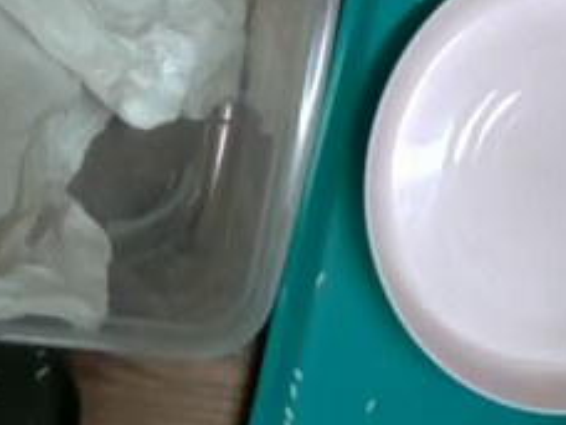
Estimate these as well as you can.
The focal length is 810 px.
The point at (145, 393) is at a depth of 318 mm.
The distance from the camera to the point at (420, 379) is 330 mm.
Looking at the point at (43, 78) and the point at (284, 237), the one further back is the point at (43, 78).
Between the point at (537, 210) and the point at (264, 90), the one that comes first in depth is the point at (264, 90).
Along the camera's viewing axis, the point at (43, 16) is 250 mm out.
